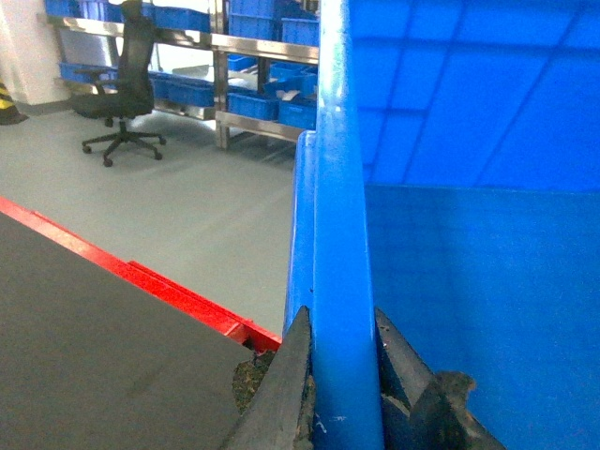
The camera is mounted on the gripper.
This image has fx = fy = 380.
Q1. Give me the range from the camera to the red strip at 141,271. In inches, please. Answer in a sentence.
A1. I'd estimate 21.4 inches.

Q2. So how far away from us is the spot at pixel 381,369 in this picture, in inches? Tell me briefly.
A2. Maybe 3.2 inches.

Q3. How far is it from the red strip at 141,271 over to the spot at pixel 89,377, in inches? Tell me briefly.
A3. 6.9 inches

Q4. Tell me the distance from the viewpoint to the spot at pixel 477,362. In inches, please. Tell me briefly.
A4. About 9.5 inches.

